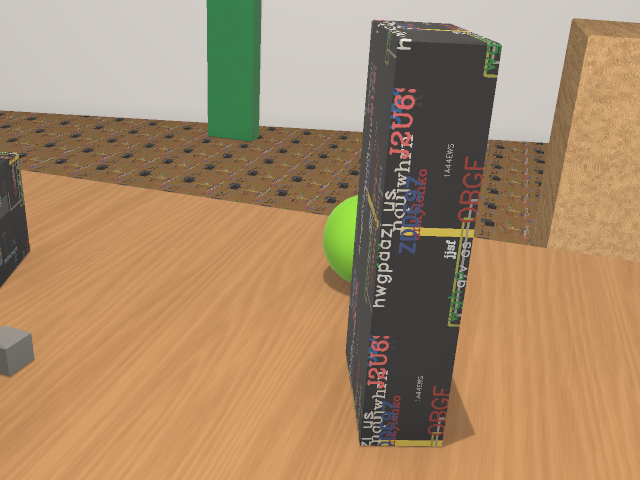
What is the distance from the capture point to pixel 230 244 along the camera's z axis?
515mm

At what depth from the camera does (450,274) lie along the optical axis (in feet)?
0.908

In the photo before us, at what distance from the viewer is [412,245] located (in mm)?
271

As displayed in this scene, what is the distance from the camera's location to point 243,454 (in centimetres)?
29.9

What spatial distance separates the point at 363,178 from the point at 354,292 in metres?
0.060

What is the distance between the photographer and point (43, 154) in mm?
2876

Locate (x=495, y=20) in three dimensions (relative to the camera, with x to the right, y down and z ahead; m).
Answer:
(0.862, -1.079, 3.342)

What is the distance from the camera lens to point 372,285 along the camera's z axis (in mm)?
284

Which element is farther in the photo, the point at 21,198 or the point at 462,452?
the point at 21,198

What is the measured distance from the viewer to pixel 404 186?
26.1 cm

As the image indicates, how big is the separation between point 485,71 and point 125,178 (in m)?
2.531

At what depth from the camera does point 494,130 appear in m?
3.549

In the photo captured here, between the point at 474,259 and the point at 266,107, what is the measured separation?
3128 mm

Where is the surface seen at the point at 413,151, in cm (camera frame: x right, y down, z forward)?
(3.5, -3.3, 25.6)

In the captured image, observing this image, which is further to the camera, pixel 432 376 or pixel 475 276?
pixel 475 276

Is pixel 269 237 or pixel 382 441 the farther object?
pixel 269 237

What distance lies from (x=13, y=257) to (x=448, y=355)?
1.004 ft

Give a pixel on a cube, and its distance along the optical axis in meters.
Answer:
[14, 349], 0.342 meters
